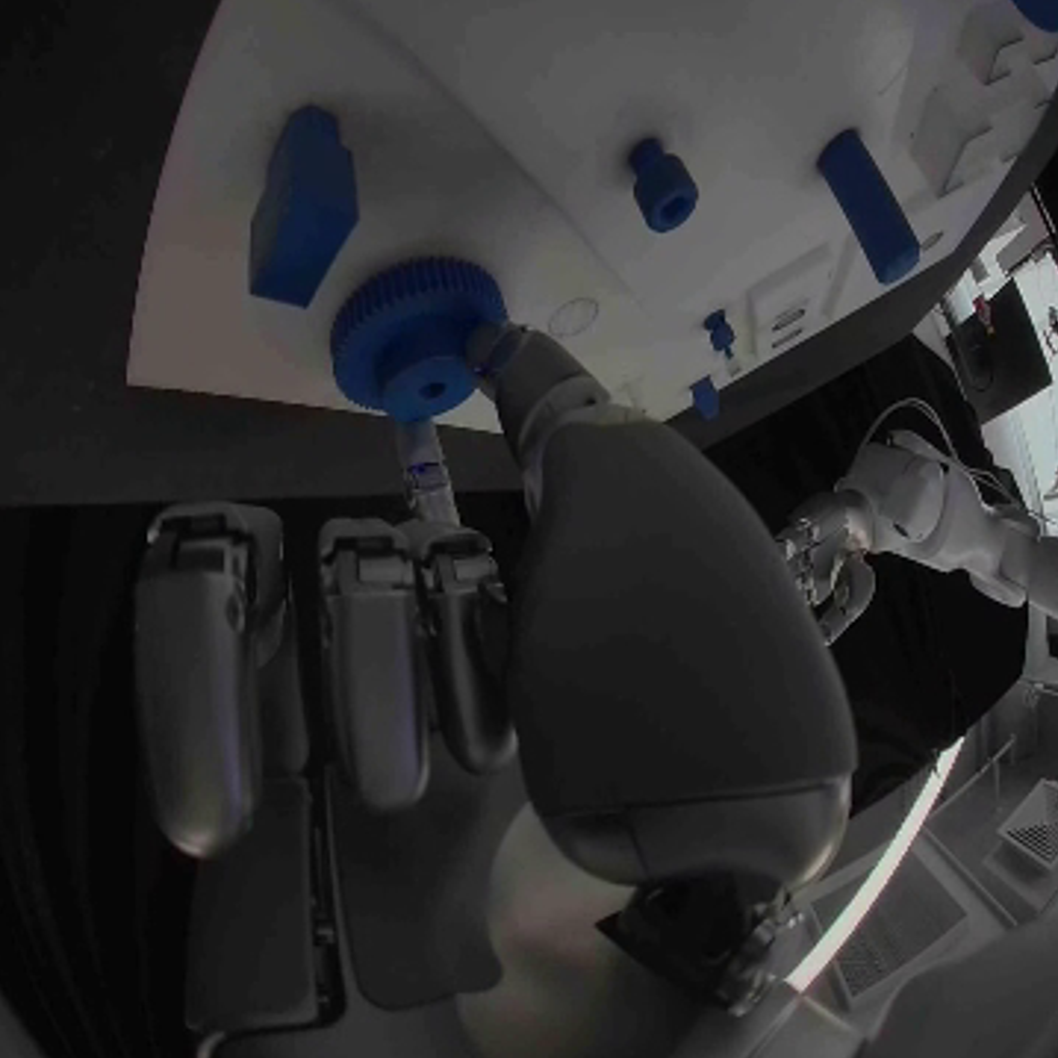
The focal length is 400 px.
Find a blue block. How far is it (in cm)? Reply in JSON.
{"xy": [302, 207], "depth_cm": 4.9}
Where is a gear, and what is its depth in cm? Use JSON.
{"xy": [417, 337], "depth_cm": 11.0}
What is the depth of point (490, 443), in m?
0.265
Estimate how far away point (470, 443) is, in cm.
25.3
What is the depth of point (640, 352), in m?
0.213
